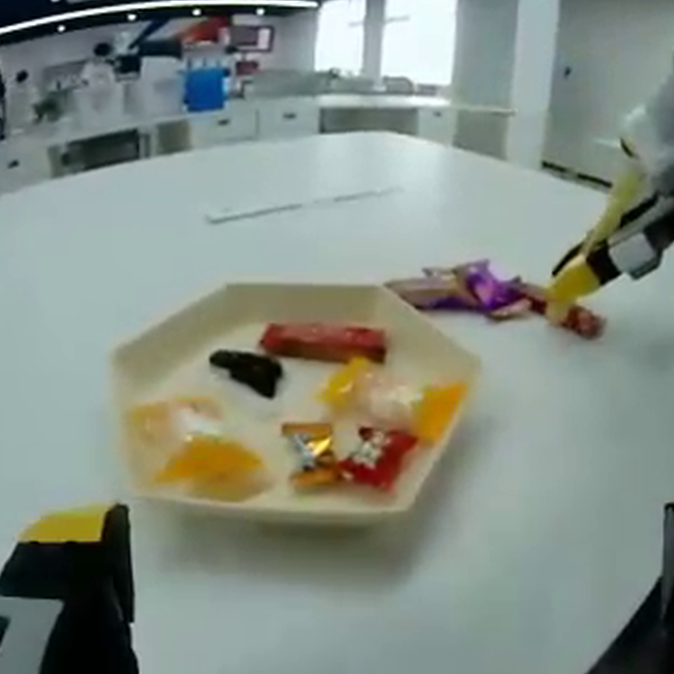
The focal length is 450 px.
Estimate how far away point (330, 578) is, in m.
0.17
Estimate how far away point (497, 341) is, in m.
0.34
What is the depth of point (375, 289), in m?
0.33
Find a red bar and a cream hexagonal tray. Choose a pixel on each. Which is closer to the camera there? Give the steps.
Red bar: at (324, 341), depth ≈ 29.2 cm
Cream hexagonal tray: at (157, 351), depth ≈ 25.8 cm
Compare the depths: 25.8 < 29.2
Closer: cream hexagonal tray
